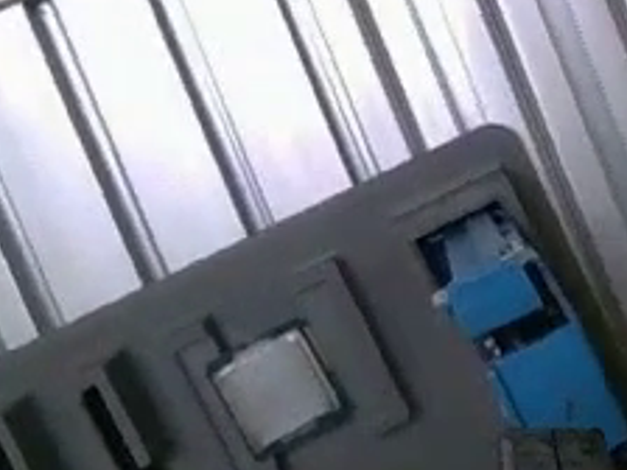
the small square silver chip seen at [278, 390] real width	0.034 m.
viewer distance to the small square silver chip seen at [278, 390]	0.356 m.
